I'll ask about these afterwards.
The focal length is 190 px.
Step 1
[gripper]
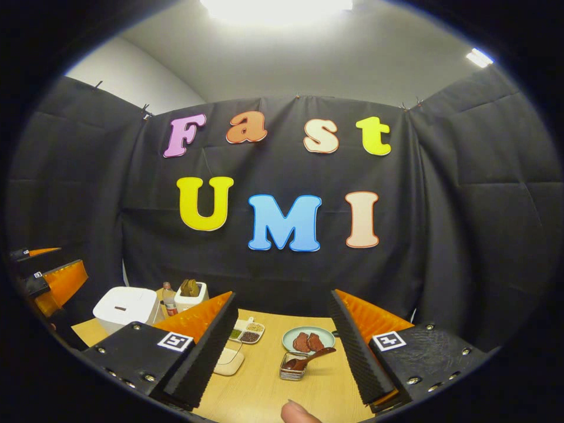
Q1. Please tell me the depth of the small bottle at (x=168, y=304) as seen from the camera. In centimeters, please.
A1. 57.9

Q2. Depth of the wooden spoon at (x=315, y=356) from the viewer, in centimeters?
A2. 34.6

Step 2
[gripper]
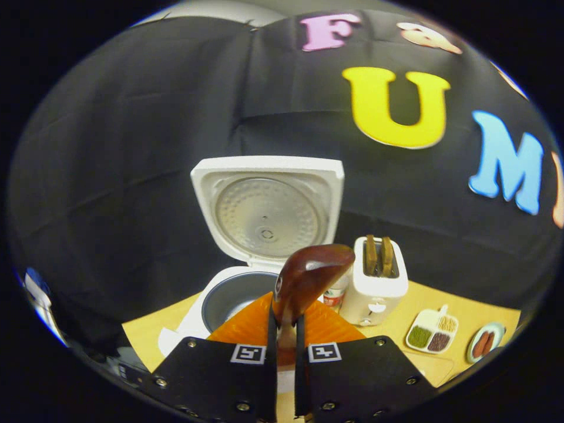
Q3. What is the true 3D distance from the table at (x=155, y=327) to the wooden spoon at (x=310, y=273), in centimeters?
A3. 62.1

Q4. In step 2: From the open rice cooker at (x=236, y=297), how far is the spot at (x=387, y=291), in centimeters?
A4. 31.8

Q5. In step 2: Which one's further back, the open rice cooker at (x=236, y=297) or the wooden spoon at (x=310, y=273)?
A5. open rice cooker

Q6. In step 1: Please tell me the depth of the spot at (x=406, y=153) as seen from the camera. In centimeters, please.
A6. 86.9

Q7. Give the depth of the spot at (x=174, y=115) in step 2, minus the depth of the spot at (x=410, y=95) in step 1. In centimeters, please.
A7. -104.4

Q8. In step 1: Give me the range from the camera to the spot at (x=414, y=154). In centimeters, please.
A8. 84.9

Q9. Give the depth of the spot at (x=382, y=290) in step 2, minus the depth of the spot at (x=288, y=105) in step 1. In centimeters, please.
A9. -63.7

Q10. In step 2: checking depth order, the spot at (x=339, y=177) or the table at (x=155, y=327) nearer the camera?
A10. spot at (x=339, y=177)

